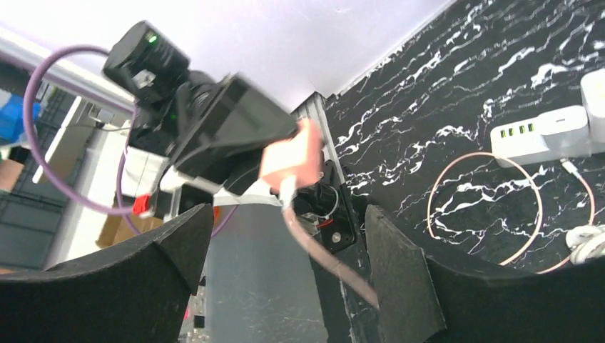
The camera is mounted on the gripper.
the white adapter seen at (548, 137) lateral offset from jaws (cm; use signs: + is right) = 28.8
gripper approach offset of the white adapter seen at (548, 137) (cm) = 16.8
